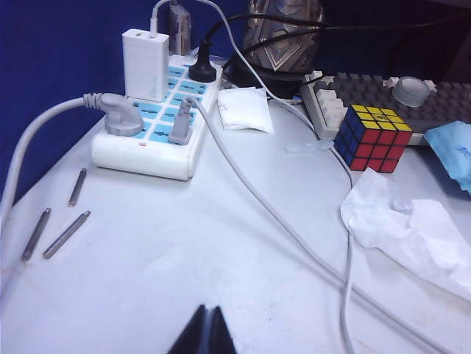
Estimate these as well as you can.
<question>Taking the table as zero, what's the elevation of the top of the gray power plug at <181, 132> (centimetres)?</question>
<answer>roughly 6.9 centimetres</answer>
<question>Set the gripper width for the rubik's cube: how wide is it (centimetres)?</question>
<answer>roughly 7.8 centimetres</answer>
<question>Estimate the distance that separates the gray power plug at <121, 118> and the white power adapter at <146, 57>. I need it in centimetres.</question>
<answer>roughly 8.4 centimetres</answer>
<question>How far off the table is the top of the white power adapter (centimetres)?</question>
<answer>roughly 10.8 centimetres</answer>
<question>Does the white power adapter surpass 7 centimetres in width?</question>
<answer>no</answer>
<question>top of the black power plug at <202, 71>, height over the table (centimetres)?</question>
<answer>roughly 7.9 centimetres</answer>
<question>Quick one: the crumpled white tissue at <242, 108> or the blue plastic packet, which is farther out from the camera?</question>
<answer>the crumpled white tissue</answer>
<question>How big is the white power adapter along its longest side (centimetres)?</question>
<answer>roughly 7.3 centimetres</answer>
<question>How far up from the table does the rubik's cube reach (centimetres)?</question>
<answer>roughly 5.8 centimetres</answer>
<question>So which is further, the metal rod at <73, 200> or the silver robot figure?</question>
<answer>the silver robot figure</answer>
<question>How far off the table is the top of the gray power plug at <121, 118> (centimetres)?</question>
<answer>roughly 7.3 centimetres</answer>
